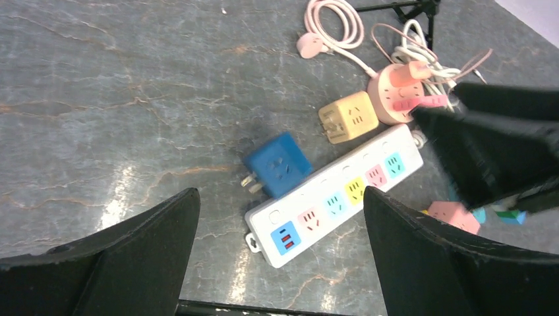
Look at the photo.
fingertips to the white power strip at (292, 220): 229 mm
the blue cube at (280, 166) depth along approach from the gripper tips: 125 mm
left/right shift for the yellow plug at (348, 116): right 90 mm
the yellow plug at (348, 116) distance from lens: 387 mm
